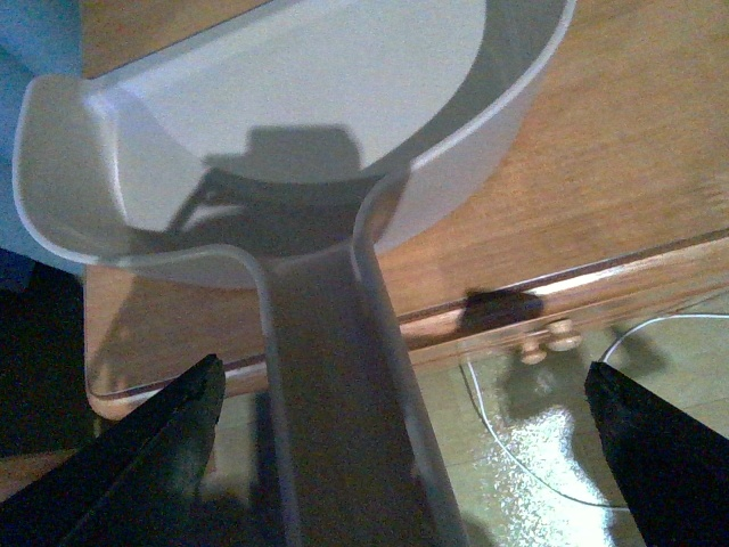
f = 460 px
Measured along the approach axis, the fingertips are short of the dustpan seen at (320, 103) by 140 mm.
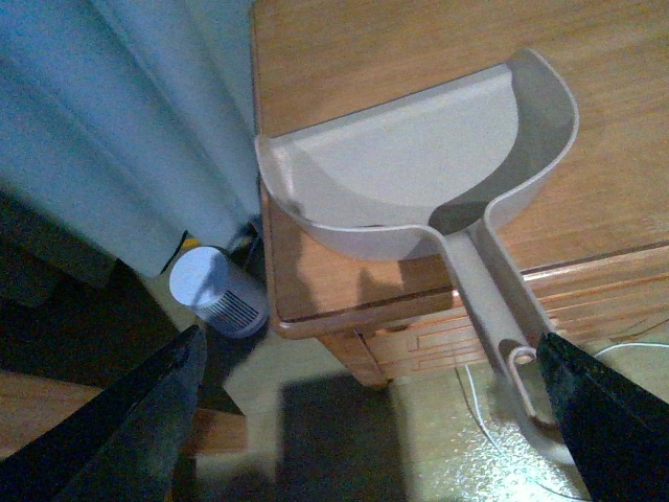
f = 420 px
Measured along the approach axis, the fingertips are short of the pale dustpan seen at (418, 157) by 256 mm.
